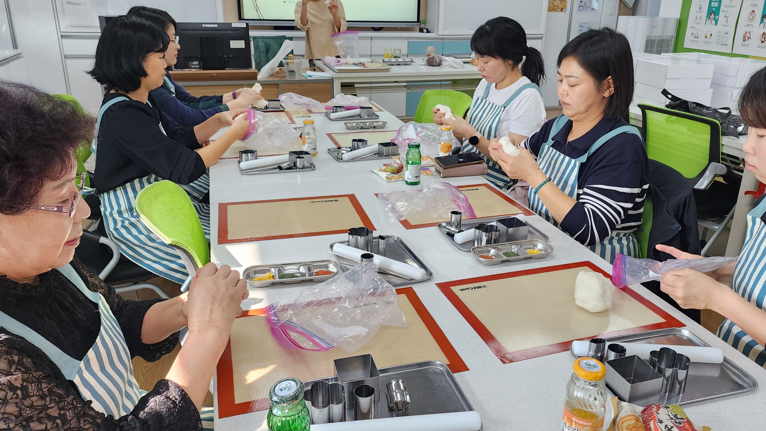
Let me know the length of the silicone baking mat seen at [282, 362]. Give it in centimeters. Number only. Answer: 40.1
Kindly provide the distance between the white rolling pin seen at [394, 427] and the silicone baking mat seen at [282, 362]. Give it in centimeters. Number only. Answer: 27.0
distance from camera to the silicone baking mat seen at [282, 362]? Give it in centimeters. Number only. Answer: 111.1
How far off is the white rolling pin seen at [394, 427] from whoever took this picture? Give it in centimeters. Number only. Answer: 93.1
